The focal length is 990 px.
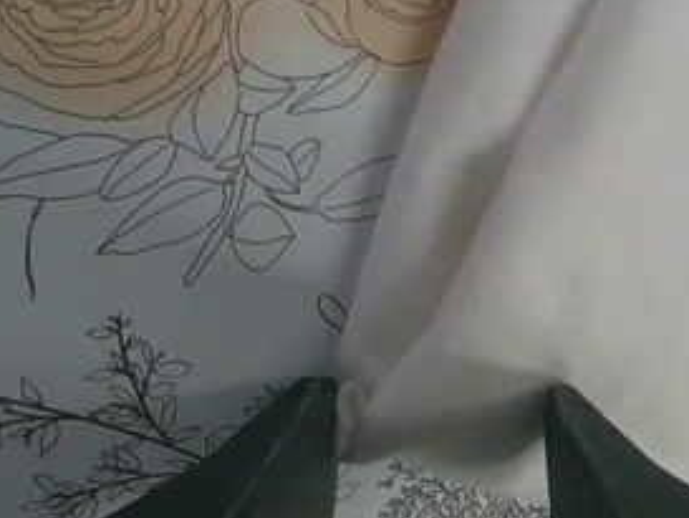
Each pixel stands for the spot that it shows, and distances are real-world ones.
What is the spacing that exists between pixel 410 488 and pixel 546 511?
0.105 feet

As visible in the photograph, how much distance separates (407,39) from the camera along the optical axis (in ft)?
0.44

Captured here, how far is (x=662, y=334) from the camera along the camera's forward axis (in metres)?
0.16

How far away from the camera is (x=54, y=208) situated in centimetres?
12.5

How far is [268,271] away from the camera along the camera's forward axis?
14.1cm

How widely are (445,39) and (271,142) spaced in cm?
2.8

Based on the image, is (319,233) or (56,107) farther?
(319,233)

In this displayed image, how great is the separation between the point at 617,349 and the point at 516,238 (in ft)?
0.09

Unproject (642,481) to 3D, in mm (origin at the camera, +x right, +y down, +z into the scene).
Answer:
(31, 23, 100)

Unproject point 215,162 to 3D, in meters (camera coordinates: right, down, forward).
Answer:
(-0.016, -0.012, 0.131)

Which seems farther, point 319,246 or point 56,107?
point 319,246

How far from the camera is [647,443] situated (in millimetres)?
165

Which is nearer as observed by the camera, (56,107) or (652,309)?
(56,107)

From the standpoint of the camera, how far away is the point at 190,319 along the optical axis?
0.14 m

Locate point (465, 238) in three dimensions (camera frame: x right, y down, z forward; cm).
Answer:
(1.7, -0.3, 14.1)

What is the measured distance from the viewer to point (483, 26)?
0.13 m

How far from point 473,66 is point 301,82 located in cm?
2.3

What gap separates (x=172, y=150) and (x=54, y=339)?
29 millimetres

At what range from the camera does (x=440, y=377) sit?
145mm

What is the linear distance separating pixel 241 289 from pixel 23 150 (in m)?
0.03

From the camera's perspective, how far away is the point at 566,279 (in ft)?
0.47
